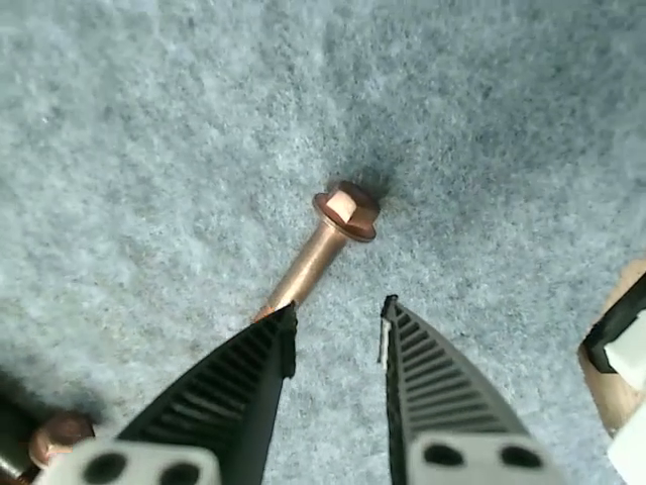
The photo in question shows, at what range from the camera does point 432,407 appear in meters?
0.086

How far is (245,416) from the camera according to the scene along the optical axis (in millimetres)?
88

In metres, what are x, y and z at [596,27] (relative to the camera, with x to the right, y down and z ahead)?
(0.072, -0.057, 0.121)

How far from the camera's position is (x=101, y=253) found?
14.1cm

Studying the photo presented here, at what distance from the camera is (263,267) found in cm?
14.5

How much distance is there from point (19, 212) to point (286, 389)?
4.06 inches

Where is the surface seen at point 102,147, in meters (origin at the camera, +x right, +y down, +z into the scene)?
(-0.061, -0.026, 0.127)

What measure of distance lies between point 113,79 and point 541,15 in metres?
0.113

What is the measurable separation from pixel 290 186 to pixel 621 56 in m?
0.098

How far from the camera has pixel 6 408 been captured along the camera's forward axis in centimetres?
15.6

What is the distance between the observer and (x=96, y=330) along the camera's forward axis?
0.152m

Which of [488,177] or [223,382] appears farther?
[488,177]

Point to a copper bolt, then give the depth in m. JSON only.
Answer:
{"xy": [320, 252], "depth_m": 0.134}

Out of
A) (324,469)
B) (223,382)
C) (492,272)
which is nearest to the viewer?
(223,382)

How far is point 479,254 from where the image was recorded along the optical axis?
147mm

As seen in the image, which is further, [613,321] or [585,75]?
[613,321]

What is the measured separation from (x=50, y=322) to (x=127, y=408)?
4.2cm

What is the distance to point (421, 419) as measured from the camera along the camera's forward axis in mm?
83
